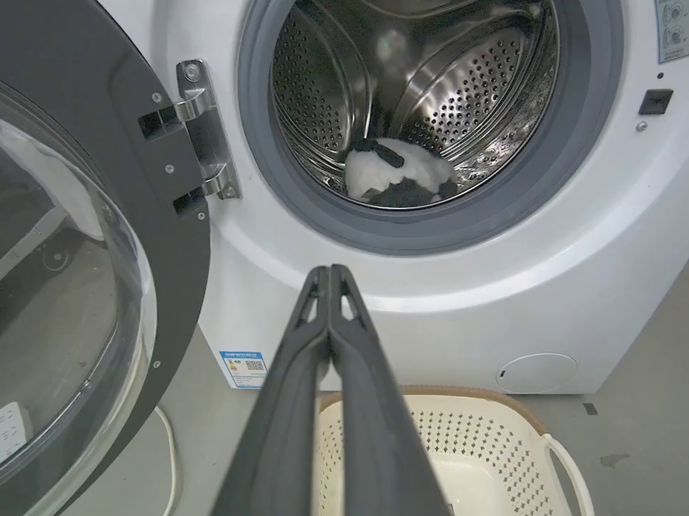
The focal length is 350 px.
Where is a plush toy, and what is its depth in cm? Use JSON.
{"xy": [397, 178], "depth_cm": 52.0}
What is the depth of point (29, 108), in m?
0.215
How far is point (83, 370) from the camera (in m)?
0.304
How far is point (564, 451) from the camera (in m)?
0.370
